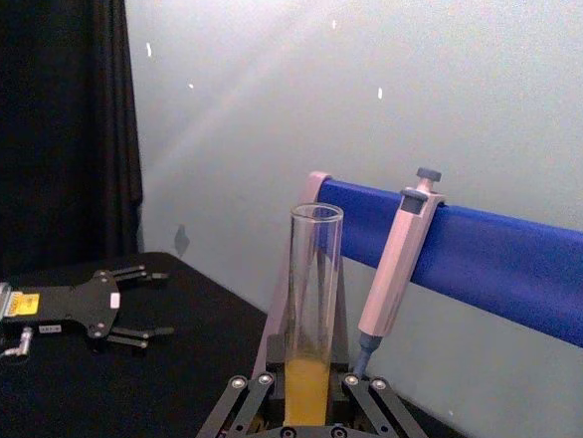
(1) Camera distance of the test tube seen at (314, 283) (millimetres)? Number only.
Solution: 124
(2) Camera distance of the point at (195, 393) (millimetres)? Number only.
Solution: 459
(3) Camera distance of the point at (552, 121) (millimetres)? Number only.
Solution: 340
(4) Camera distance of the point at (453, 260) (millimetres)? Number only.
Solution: 294
